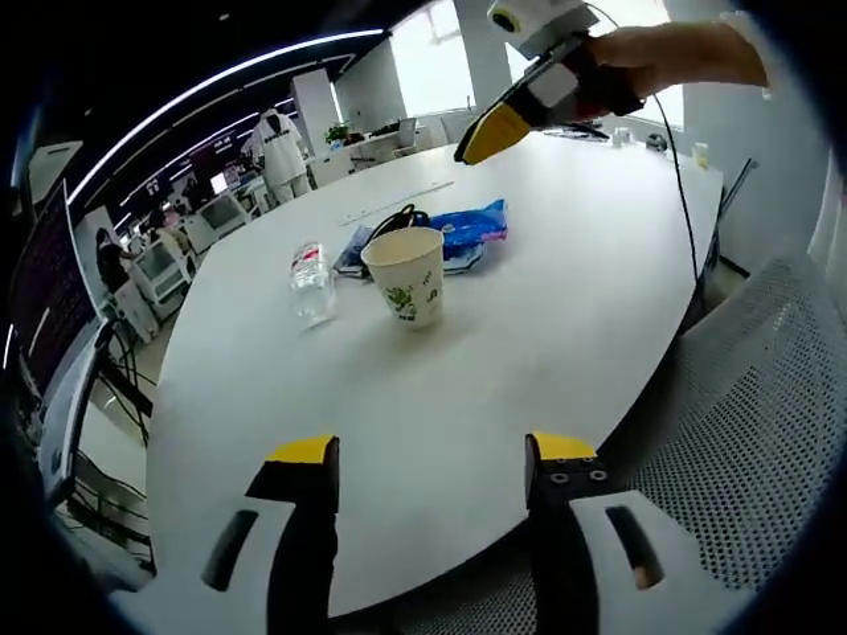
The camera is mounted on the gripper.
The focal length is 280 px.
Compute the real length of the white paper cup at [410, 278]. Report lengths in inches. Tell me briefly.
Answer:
Around 3.6 inches long.
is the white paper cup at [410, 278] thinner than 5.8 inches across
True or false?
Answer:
true
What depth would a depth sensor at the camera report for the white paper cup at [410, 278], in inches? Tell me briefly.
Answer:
9.0 inches, roughly.
